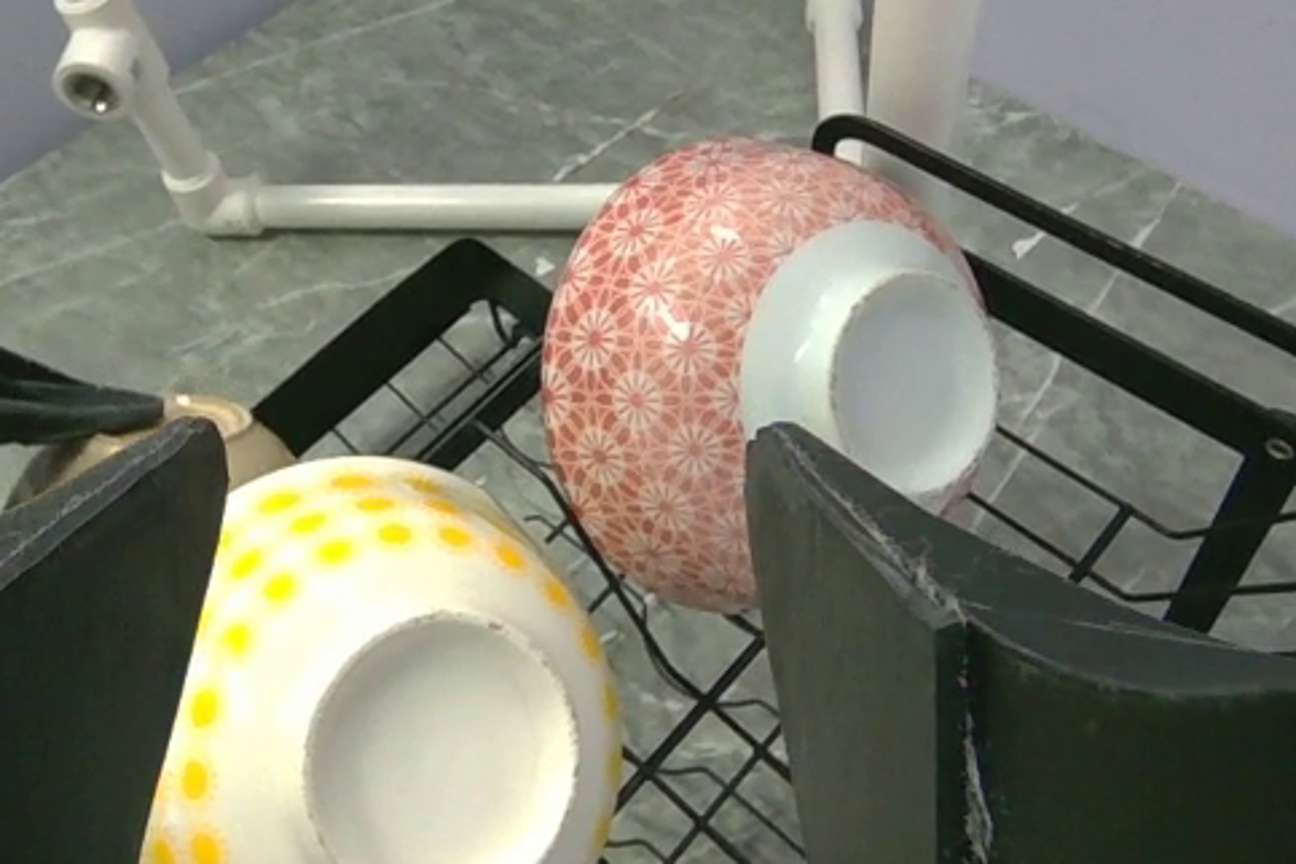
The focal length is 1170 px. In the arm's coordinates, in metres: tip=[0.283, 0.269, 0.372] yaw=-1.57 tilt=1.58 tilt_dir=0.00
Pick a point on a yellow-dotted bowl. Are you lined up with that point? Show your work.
Yellow-dotted bowl: pixel (385, 803)
Spot straight below the gripper: (575, 716)
Gap right in the image ~ -0.033 m
Gap up in the image ~ -0.017 m
Image right, in the arm's axes = (cos(yaw), sin(yaw)) = (cos(-1.57), sin(-1.57)) = (0.001, -1.000)
Image up, in the arm's axes = (-sin(yaw), cos(yaw)) = (1.000, 0.001)
Move = gap right * image right + gap up * image up = -0.033 * (0.001, -1.000) + (-0.017) * (1.000, 0.001) = (-0.017, 0.033) m
Goal = tip + move = (0.283, 0.269) + (-0.017, 0.033) = (0.266, 0.302) m
Distance to move = sqrt((-0.017)**2 + 0.033**2) = 0.037 m
Lined up (within 0.02 m)? 0.037 >= 0.02, so no
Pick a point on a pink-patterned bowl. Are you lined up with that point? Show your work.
Pink-patterned bowl: pixel (731, 320)
Spot straight below the gripper: (575, 716)
Gap right in the image ~ 0.037 m
Gap up in the image ~ 0.069 m
Image right, in the arm's axes = (cos(yaw), sin(yaw)) = (cos(-1.57), sin(-1.57)) = (0.001, -1.000)
Image up, in the arm's axes = (-sin(yaw), cos(yaw)) = (1.000, 0.001)
Move = gap right * image right + gap up * image up = 0.037 * (0.001, -1.000) + 0.069 * (1.000, 0.001) = (0.069, -0.037) m
Goal = tip + move = (0.283, 0.269) + (0.069, -0.037) = (0.352, 0.232) m
Distance to move = sqrt(0.069**2 + (-0.037)**2) = 0.078 m
Lined up (within 0.02 m)? 0.078 >= 0.02, so no
